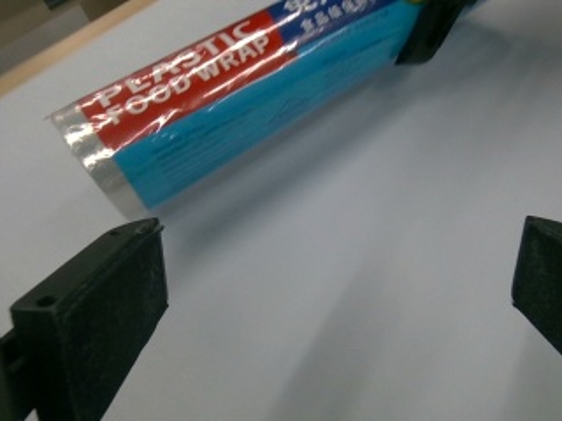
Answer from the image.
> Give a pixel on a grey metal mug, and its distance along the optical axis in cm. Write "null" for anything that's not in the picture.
null
